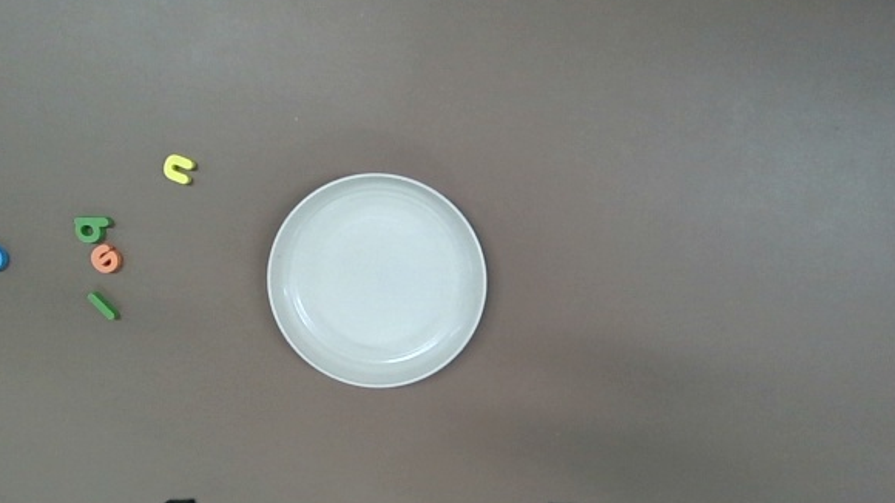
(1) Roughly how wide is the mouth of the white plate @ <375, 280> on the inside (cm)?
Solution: Around 18.8 centimetres.
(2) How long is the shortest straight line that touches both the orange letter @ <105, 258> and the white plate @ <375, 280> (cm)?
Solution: Around 14.3 centimetres.
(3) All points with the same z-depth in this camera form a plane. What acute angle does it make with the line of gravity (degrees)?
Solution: Around 82°.
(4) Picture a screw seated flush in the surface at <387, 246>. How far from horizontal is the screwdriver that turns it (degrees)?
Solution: Around 89°.
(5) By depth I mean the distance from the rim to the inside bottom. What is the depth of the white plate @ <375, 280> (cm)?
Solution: Around 1.7 centimetres.
